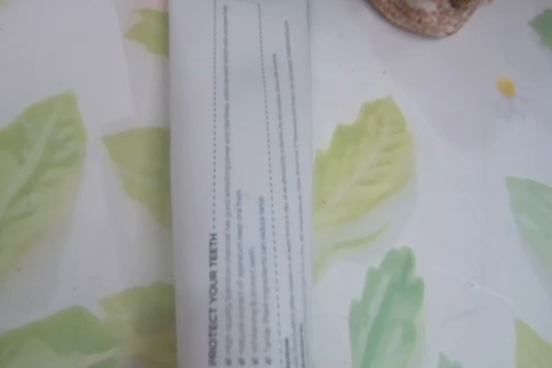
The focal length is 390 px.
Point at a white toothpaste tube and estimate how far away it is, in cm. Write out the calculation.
Position in the image: (242, 171)
Edges: (173, 237), (311, 235)
Size in pixels = √((311 − 173)² + (237 − 235)²) = 138 px
Real size ≈ 3.5 cm
Depth = focal length × real size / size in pixels = 390 × 3.5 / 138 = 9.9 cm
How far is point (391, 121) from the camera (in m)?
0.128
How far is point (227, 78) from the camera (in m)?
0.111
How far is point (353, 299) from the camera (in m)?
0.111
